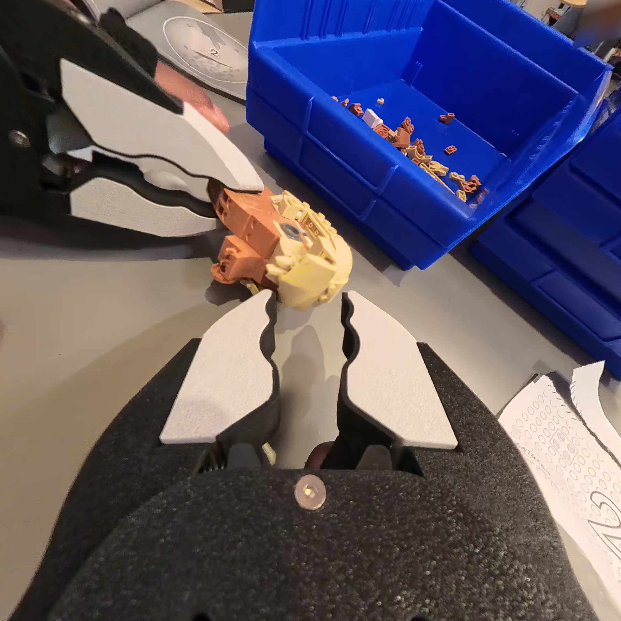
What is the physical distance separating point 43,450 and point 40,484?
0.55 inches

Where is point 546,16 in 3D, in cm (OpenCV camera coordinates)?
(222.8, -277.0, 245.7)

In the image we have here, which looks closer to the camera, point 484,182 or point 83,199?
point 83,199

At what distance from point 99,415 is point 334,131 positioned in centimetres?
22.2

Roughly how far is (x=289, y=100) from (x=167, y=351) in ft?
0.640

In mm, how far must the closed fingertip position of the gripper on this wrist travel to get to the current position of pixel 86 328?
127

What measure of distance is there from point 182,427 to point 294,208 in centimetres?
13.3

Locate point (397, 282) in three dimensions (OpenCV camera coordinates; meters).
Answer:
(0.077, -0.025, 0.229)

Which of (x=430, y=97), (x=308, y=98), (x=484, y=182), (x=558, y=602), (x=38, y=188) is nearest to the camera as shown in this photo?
(x=558, y=602)

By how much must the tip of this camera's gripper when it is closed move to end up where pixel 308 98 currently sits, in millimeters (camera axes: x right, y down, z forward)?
(-1, -138, 36)

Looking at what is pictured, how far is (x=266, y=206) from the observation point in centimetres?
15.9

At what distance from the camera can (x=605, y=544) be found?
0.159m

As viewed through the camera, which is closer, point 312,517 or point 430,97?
point 312,517

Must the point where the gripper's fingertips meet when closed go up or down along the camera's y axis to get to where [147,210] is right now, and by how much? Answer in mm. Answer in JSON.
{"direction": "up", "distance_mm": 46}

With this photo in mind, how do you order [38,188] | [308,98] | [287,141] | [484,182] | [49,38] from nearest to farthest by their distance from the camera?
[49,38] → [38,188] → [308,98] → [287,141] → [484,182]

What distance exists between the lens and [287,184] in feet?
0.812

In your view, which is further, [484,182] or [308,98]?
[484,182]

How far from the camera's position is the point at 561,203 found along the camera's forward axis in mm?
192

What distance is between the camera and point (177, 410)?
6.8 cm

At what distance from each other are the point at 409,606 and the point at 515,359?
24.8cm

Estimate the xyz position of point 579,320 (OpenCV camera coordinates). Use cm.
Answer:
(23.4, 0.8, 22.7)

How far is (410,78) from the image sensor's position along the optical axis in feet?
1.170

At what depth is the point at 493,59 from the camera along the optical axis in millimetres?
303

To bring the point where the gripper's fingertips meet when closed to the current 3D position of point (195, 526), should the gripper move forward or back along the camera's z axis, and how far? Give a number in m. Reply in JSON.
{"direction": "back", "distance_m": 0.099}

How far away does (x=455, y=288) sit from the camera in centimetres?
24.4

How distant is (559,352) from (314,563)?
0.308 metres

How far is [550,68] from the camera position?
0.283 m
